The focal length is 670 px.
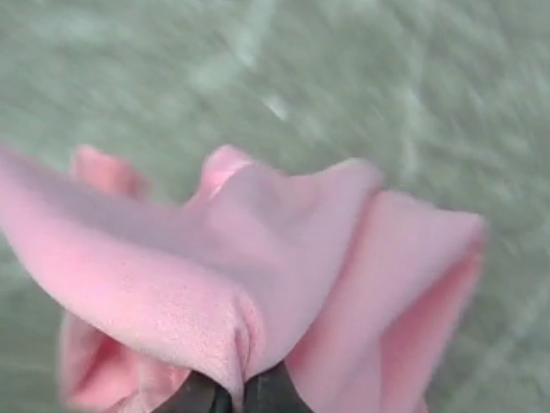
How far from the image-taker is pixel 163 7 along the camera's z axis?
45.1 centimetres

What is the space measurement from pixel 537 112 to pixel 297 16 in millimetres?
174

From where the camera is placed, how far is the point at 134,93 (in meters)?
0.437

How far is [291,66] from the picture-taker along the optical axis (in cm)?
44.9

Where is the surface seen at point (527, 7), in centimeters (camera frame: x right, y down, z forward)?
(17.3, -13.5, 47.0)

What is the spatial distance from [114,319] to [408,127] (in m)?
0.327

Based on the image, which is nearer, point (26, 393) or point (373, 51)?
point (26, 393)

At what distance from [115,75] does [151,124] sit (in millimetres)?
40

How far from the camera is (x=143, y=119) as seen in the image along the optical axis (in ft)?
1.424

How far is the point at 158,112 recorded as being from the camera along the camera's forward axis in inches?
17.16

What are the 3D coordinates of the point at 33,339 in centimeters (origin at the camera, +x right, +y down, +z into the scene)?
(-14.8, 8.1, 40.0)

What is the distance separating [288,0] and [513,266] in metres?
0.230

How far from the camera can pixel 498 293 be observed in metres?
0.427

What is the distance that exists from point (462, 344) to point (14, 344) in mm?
280

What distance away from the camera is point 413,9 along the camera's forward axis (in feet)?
1.522

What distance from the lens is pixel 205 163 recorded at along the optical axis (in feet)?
1.390

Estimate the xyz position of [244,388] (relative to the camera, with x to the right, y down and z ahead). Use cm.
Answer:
(-0.5, 3.0, 10.8)

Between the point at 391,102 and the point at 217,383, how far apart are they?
0.363m

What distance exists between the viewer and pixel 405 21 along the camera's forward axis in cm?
46.2
